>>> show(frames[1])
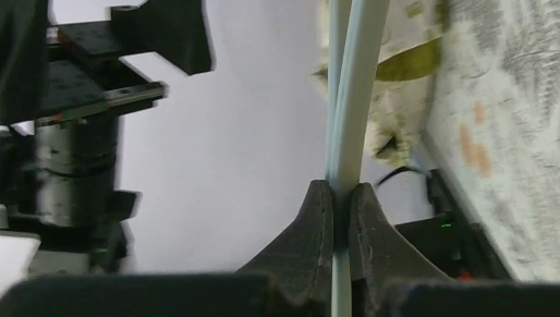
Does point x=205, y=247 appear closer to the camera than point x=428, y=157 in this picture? No
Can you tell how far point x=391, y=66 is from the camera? 40.6 cm
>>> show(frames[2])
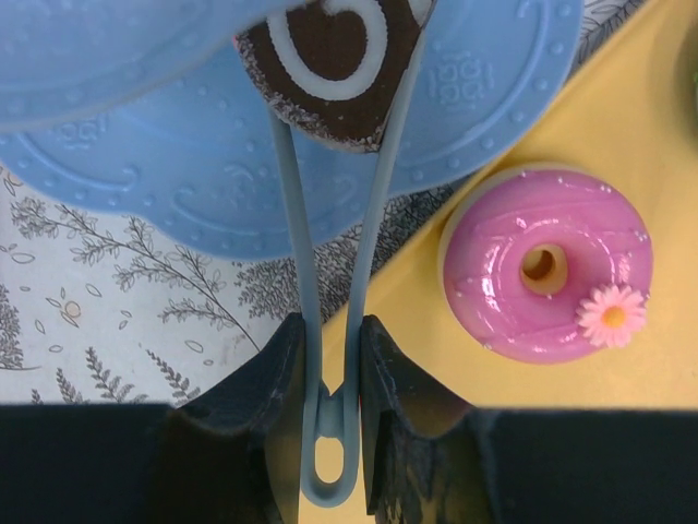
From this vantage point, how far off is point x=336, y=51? 10.6 cm
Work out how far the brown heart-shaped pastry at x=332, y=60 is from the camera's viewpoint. 10.6 cm
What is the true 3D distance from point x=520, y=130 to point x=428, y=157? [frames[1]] 28.8 cm
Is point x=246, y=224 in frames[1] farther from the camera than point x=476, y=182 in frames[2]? Yes
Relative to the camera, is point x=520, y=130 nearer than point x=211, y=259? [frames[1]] Yes
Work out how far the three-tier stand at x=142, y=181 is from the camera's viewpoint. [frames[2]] 18.2 cm
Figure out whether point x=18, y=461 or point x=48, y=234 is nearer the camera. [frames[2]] Point x=18, y=461
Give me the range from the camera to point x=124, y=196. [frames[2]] 17.9 cm
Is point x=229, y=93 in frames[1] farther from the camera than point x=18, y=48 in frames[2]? Yes
